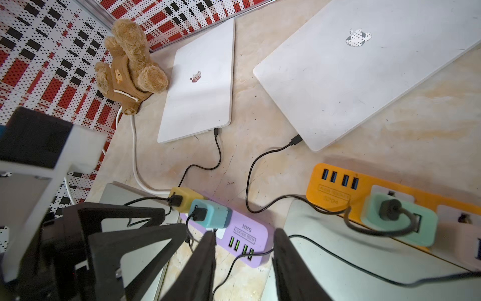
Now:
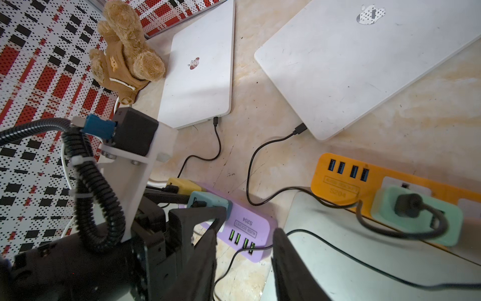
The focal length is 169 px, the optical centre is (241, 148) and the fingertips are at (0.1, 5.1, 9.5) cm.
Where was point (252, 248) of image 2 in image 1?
[251, 254]
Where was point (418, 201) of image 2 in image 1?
[397, 206]
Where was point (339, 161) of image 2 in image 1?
[331, 170]
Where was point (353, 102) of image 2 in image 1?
[343, 116]
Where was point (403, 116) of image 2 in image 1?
[390, 129]
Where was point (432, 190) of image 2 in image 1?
[415, 197]
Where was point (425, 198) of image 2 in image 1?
[404, 203]
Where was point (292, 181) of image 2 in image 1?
[289, 190]
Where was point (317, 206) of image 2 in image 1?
[312, 212]
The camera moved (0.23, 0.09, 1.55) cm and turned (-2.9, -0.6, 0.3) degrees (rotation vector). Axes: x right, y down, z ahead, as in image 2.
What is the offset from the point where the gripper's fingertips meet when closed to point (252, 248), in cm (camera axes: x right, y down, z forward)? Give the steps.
In image 1: (251, 254)
Lens distortion: small
Corrected for the turn = (251, 254) rotated by (2.9, 0.6, -0.3) degrees = (253, 242)
Parallax in y = 242 - 248 = -6 px, too small to triangulate
Depth by eye ≈ 20.7 cm
Right of the camera ≈ 1.4 cm
Down from the camera ≈ 11.5 cm
From the fingertips = (right, down, depth) - fingertips = (1.4, 11.5, 20.7) - (0.1, 5.1, 9.5) = (1.3, 6.4, 11.2) cm
If I closed now, would that point be between the fingertips? no
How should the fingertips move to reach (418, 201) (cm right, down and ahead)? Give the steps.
In image 1: (397, 206)
Lens distortion: small
Corrected for the turn = (397, 206) rotated by (2.9, 0.6, -0.3) degrees = (398, 196)
Parallax in x = 398 - 418 = -20 px
Pixels from centre = 398 - 241 = 157 px
Depth = (focal length · move right - pixels from centre · move ahead) / parallax = (169 · 0.23 - 157 · 1.55) / (-20) = (38.87 - 243.35) / (-20) = -204.48 / (-20) = 10.2 cm
Right of the camera ≈ 10.7 cm
Down from the camera ≈ 3.0 cm
From the fingertips = (right, down, depth) - fingertips = (10.7, 3.0, 10.2) - (0.1, 5.1, 9.5) = (10.6, -2.1, 0.7) cm
If I closed now, would that point be between the fingertips? no
